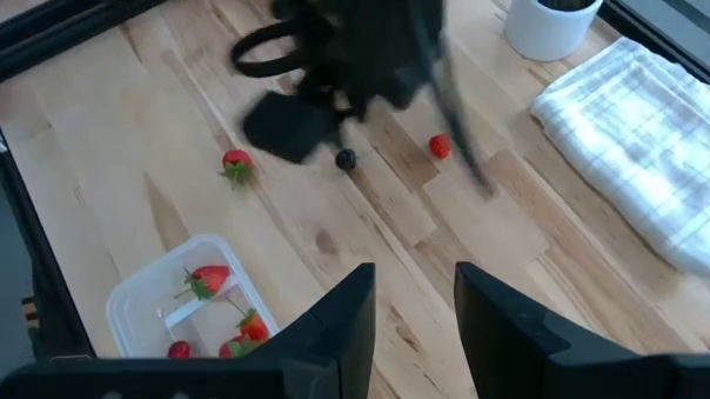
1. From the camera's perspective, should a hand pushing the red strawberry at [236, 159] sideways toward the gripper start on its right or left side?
left
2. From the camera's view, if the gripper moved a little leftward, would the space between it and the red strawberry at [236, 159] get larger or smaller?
smaller
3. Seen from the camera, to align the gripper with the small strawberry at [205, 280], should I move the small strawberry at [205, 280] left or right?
right
